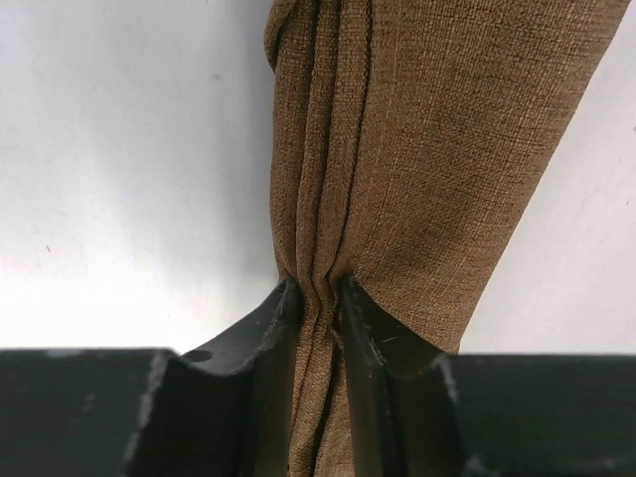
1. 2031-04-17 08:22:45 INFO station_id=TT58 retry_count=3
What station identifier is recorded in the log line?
The recorded station identifier is TT58.
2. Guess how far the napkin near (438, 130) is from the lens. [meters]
Approximately 0.122 meters.
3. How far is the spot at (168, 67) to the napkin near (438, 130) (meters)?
I get 0.088 meters.
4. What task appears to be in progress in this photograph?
The gripper appears to be grasping or manipulating a piece of fabric, possibly in order to fold or unfold it.
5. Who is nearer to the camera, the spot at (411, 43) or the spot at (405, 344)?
The spot at (405, 344), it seems.
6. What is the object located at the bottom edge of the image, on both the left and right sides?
It is a pair of dark gripper fingers.
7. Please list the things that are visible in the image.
The image shows a folded piece of brown fabric, a pale surface with small dark specks, and two dark gripper fingers.
